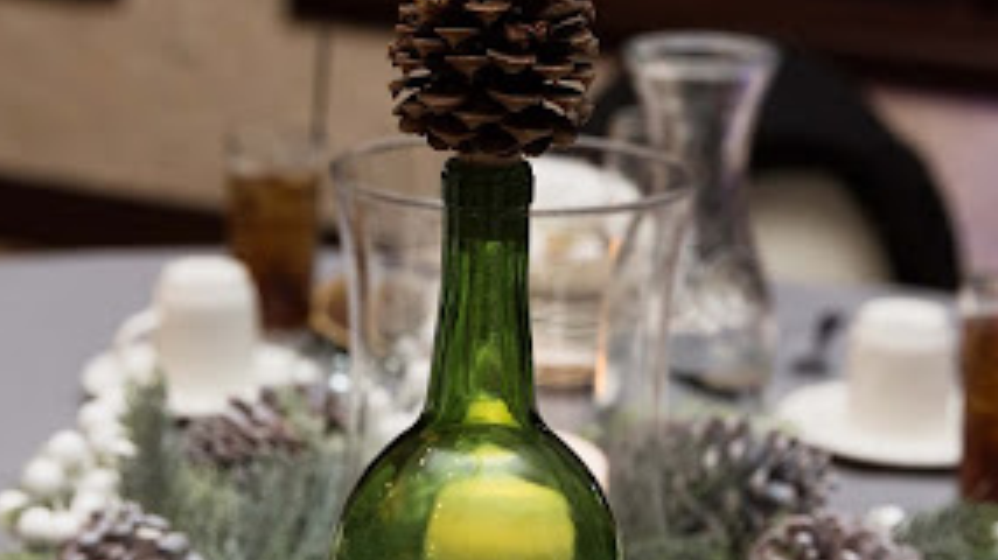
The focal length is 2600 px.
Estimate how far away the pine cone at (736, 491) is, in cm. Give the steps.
Opposite edges: (639, 470), (833, 470)
Physical span ~ 9.3 cm
Apparent span = 833 - 639 = 194 px
Depth = focal length * physical span / apparent span = 2600 * 9.3 / 194 = 124.6 cm
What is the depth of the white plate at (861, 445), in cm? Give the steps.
Opposite edges: (775, 411), (960, 439)
Physical span ~ 11.4 cm
Apparent span = sqrt((960 - 775)**2 + (439 - 411)**2) = 187 px
Depth = focal length * physical span / apparent span = 2600 * 11.4 / 187 = 158.5 cm
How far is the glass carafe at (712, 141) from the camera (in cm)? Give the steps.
Opposite edges: (703, 31), (696, 388)
Physical span ~ 22.9 cm
Apparent span = sqrt((703 - 696)**2 + (388 - 31)**2) = 357 px
Depth = focal length * physical span / apparent span = 2600 * 22.9 / 357 = 166.8 cm
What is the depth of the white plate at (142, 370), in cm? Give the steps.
Opposite edges: (81, 372), (317, 376)
Physical span ~ 15.0 cm
Apparent span = sqrt((317 - 81)**2 + (376 - 372)**2) = 236 px
Depth = focal length * physical span / apparent span = 2600 * 15.0 / 236 = 165.3 cm
